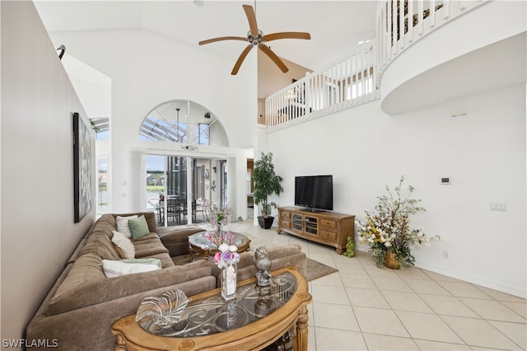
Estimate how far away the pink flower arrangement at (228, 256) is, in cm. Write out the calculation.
Edge pixels: (214, 256), (239, 256)
Real size ≈ 17.3 cm
Apparent size = 239 - 214 = 25 px
Focal length ≈ 220 px
Distance from the camera = focal length · real size / apparent size = 220 · 17.3 / 25 = 152.2 cm
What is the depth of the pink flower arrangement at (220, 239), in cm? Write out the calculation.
Edge pixels: (204, 236), (235, 234)
Real size ≈ 30.0 cm
Apparent size = √((235 - 204)² + (236 - 234)²) = 31 px
Distance from the camera = focal length · real size / apparent size = 220 · 30.0 / 31 = 212.9 cm
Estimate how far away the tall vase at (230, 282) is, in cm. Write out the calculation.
Edge pixels: (229, 264), (228, 300)
Real size ≈ 24.4 cm
Apparent size = √((229 - 228)² + (300 - 264)²) = 36 px
Distance from the camera = focal length · real size / apparent size = 220 · 24.4 / 36 = 149.1 cm
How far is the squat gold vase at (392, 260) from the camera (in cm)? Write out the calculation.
Edge pixels: (383, 262), (401, 262)
Real size ≈ 27.7 cm
Apparent size = 401 - 383 = 18 px
Distance from the camera = focal length · real size / apparent size = 220 · 27.7 / 18 = 338.6 cm
